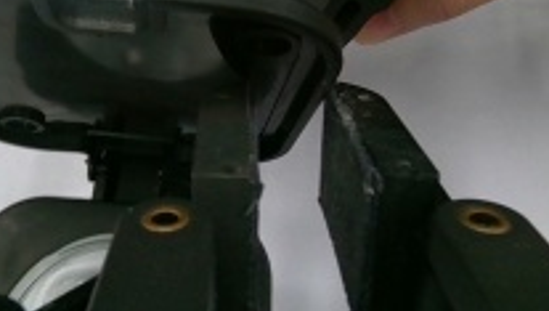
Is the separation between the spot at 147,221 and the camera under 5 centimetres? no
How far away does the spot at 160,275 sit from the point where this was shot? 6.5 centimetres
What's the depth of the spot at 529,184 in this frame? 25.9 centimetres
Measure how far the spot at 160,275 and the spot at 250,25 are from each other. 4.1 centimetres
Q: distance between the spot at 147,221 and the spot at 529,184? 22.4 centimetres
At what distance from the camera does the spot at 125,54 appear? 9.3 centimetres
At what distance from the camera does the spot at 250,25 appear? 8.7 centimetres
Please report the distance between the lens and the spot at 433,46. 27.6 centimetres
